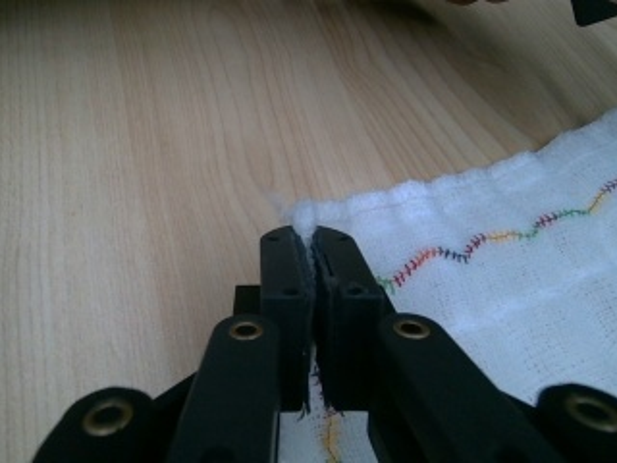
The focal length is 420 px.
### Need depth of the spot at pixel (126, 226) from the camera. Answer in mm. Tell me briefly.
It's 132 mm away.

### Which one is closer to the lens, the spot at pixel (116, 384) or the cloth at (535, 261), in this image? Tell me briefly.
The spot at pixel (116, 384), I think.

### How far are the cloth at (535, 261) and the spot at pixel (178, 27) from each other (mm)? Tell me briefly.
Estimated: 170 mm.

### Is the spot at pixel (359, 41) or is the spot at pixel (288, 105) the farther one from the camera? Tell me briefly.
Looks like the spot at pixel (359, 41).

### ok so the spot at pixel (421, 280) and the spot at pixel (178, 27), which one is further away from the camera in this shot
Tell me briefly.
It's the spot at pixel (178, 27).

